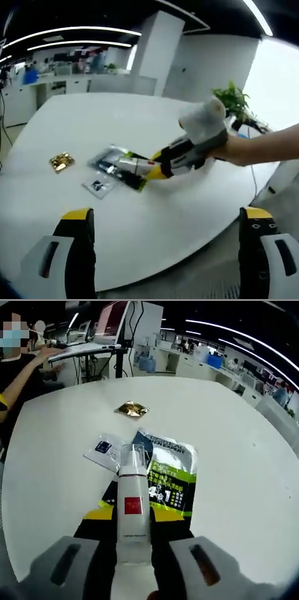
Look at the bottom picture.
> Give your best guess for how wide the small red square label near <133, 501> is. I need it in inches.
0.5 inches
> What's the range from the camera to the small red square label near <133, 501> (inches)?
4.1 inches
